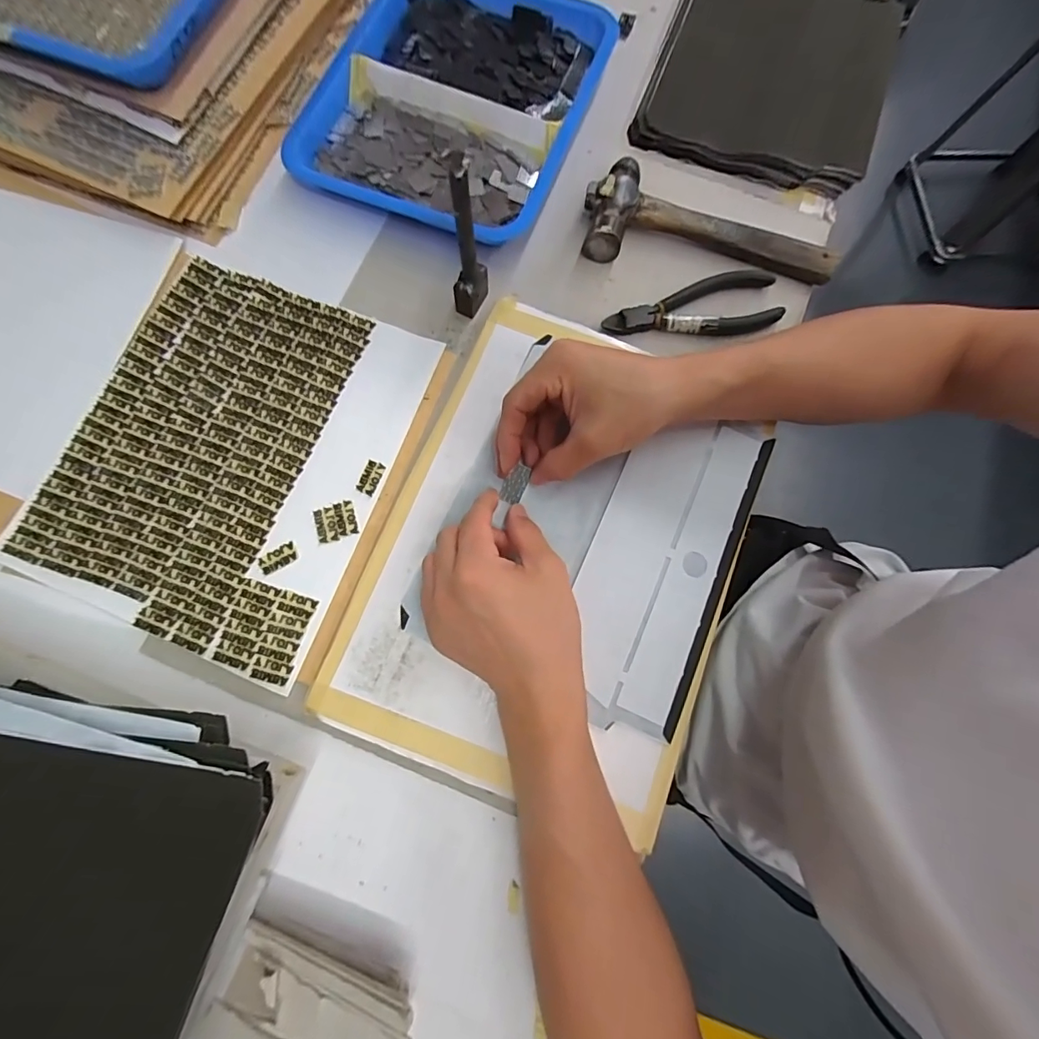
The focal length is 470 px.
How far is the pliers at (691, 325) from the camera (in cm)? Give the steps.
Edge pixels: (601, 325), (775, 282)
Actual size parallel to the image plane ≈ 15.1 cm
Size in the image = √((775 − 601)² + (325 − 282)²) = 179 px
Distance from the camera = focal length × actual size / size in the image = 470 × 15.1 / 179 = 39.6 cm
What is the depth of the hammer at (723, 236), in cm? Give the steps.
Edge pixels: (586, 233), (838, 259)
Actual size parallel to the image plane ≈ 21.7 cm
Size in the image = √((838 − 586)² + (259 − 233)²) = 253 px
Distance from the camera = focal length × actual size / size in the image = 470 × 21.7 / 253 = 40.3 cm
